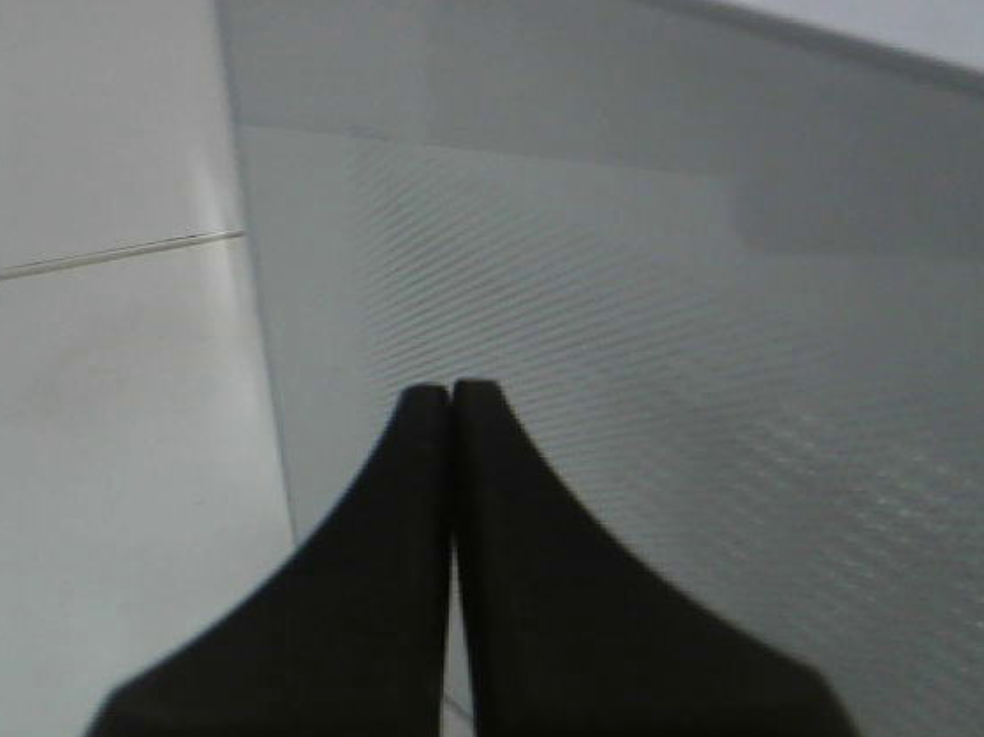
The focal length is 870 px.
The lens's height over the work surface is 29.0 cm.
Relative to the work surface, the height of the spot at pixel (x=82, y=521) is 0.0 cm.
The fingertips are 19.2 cm off the work surface.
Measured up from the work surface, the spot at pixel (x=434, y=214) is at 19.6 cm.
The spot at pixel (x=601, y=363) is 18.0 cm above the work surface.
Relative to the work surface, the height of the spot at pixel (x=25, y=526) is 0.0 cm.
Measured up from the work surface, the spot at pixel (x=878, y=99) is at 24.5 cm.
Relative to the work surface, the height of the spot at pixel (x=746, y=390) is 19.1 cm.
